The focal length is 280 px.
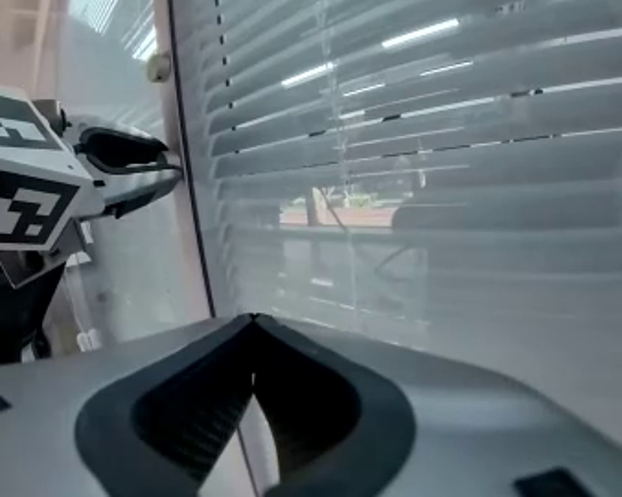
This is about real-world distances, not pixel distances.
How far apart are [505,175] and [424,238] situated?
2.20 inches

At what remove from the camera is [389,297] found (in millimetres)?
191

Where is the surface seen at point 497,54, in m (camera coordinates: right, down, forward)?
(0.097, -0.087, 0.106)

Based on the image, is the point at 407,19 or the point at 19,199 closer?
the point at 19,199

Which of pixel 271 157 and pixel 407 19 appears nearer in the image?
pixel 407 19

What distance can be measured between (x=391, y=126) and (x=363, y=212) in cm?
5.8

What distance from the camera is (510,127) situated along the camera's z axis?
4.61 inches

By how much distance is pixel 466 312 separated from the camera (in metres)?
0.164

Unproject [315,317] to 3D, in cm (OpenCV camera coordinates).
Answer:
(0.4, 5.7, 23.7)

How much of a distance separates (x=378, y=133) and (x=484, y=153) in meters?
0.061

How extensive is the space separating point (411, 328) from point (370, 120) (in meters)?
0.136

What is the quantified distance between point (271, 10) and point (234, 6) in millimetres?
46

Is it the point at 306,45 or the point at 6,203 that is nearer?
the point at 6,203

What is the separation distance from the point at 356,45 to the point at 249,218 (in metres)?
0.165

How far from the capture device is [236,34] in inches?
7.26

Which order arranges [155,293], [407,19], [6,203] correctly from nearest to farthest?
[6,203] → [407,19] → [155,293]

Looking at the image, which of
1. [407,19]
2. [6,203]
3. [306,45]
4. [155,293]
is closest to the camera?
[6,203]

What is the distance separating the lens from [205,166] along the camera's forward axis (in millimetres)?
251

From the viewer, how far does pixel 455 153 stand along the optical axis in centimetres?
13.7

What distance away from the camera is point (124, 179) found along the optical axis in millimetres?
179

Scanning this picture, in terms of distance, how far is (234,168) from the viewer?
0.769ft

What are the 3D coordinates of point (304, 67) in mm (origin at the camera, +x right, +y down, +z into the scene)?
(0, -125, 167)

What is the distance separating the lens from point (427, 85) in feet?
0.433
